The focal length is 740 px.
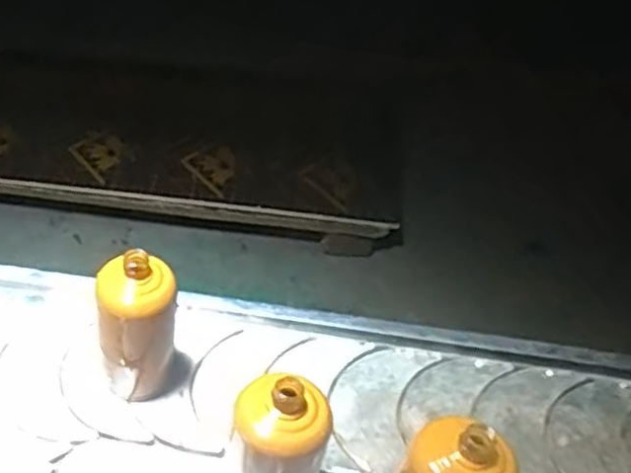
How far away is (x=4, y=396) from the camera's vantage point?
766mm

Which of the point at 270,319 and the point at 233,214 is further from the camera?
the point at 233,214

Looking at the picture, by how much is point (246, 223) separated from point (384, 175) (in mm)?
459

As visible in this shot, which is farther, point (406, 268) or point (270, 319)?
point (406, 268)

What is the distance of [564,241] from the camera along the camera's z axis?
1930 millimetres

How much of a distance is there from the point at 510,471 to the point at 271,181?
54.26 inches

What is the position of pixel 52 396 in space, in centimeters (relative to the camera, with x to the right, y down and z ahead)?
(-29.2, 17.8, 77.2)

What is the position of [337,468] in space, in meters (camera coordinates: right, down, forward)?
(0.020, 0.240, 0.764)

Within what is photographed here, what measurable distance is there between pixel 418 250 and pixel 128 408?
1.341 m

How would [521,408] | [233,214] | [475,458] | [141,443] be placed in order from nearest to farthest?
[475,458], [141,443], [521,408], [233,214]

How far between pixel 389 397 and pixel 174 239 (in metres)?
1.123

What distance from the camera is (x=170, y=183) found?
6.069 ft

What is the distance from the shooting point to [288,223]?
6.212 ft

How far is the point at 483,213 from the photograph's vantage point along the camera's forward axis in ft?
6.619

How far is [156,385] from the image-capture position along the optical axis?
2.584 ft

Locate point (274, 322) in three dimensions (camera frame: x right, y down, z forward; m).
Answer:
(-0.053, 0.104, 0.892)

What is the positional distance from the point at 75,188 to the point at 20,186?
0.141 meters

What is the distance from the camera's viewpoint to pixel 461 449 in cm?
60.0

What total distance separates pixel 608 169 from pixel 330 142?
2.227ft

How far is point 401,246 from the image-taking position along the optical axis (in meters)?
2.035

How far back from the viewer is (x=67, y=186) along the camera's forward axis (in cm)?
181.5

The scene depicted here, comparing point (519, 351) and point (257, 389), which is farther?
point (519, 351)

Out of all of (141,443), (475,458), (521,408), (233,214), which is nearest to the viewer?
(475,458)
